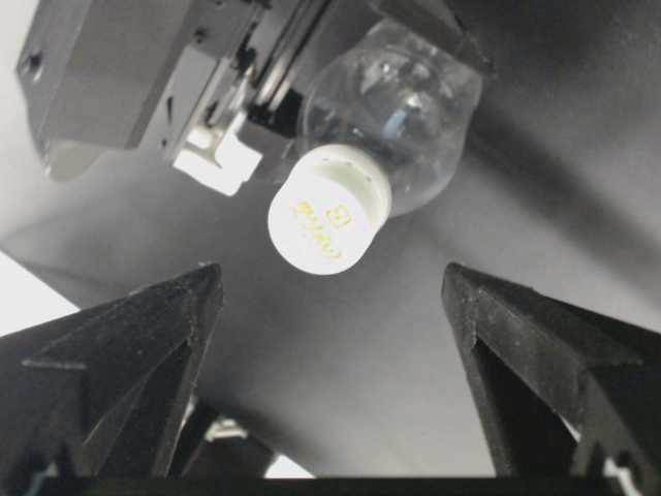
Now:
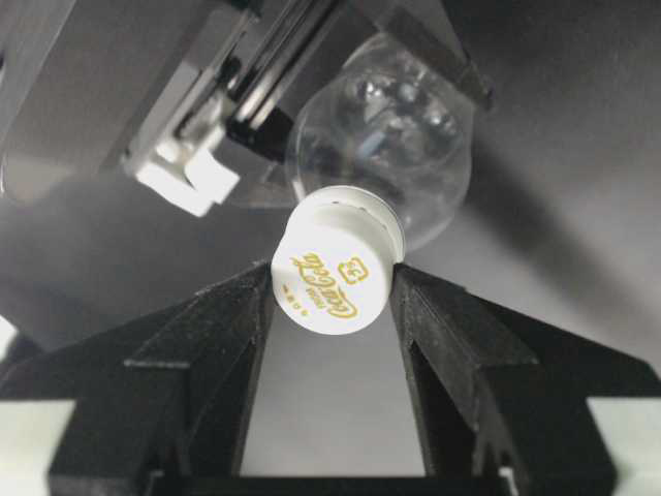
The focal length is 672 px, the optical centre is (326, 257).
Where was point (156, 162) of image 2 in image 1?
[189, 149]
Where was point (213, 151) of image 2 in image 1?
[236, 133]
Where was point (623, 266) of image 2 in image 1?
[648, 225]
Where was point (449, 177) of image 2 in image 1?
[443, 138]
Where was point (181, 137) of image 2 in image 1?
[210, 126]
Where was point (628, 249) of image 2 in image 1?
[651, 209]
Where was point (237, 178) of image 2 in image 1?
[260, 156]
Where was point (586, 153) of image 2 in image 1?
[600, 116]
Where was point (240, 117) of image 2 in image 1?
[259, 101]
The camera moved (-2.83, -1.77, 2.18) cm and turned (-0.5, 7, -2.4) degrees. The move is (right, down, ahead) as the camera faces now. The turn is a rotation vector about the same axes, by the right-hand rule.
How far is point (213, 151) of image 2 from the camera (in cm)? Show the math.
Same point in image 1: (236, 133)
Lens distortion: small
Without the rotation = (236, 133) rotated by (0.5, -7, 2.4) degrees = (156, 118)
Parallax in x = 156 - 213 = -57 px
Pixels from centre = 156 - 326 = -170 px
Depth = (focal length · move right - pixels from centre · move ahead) / parallax = (672 · (-2.83) - (-170) · 2.18) / (-57) = (-1901.76 - (-370.6)) / (-57) = -1531.16 / (-57) = 26.9 cm
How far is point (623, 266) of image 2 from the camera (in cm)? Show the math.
Same point in image 1: (648, 225)
Lens distortion: small
Without the rotation = (648, 225) rotated by (0.5, -7, 2.4) degrees = (553, 232)
Parallax in x = 553 - 623 = -70 px
Pixels from centre = 553 - 326 = 227 px
Depth = (focal length · move right - pixels from centre · move ahead) / parallax = (672 · (-2.83) - 227 · 2.18) / (-70) = (-1901.76 - 494.86) / (-70) = -2396.62 / (-70) = 34.2 cm
